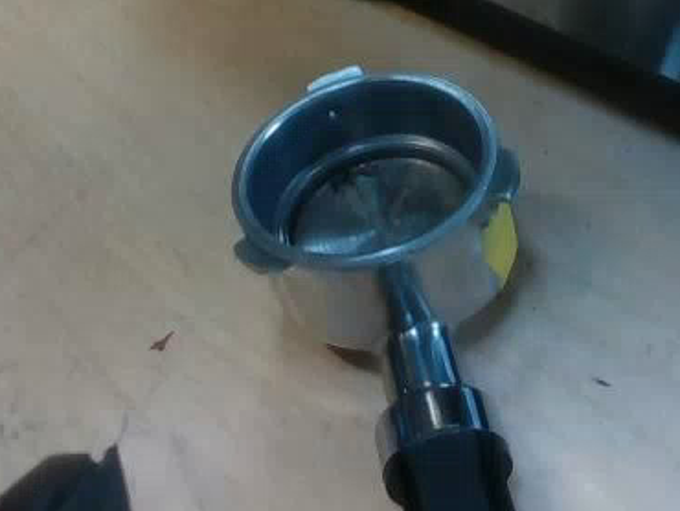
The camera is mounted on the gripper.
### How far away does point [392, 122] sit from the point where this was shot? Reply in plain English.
Point [392, 122] lies at roughly 0.265 metres from the camera.

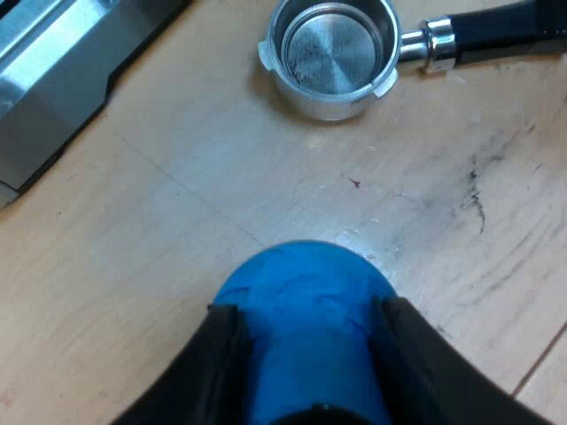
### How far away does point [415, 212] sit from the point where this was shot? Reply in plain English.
Point [415, 212] lies at roughly 0.268 metres from the camera.

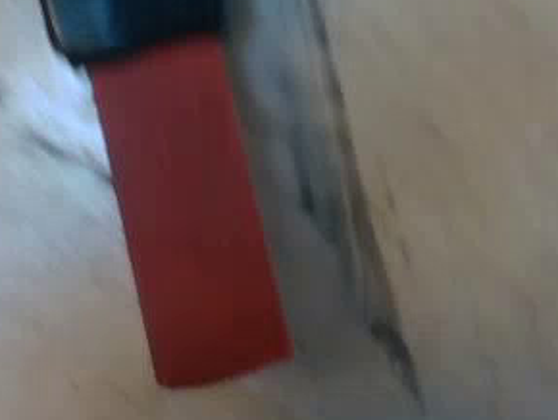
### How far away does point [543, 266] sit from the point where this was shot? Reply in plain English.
Point [543, 266] lies at roughly 0.196 metres from the camera.

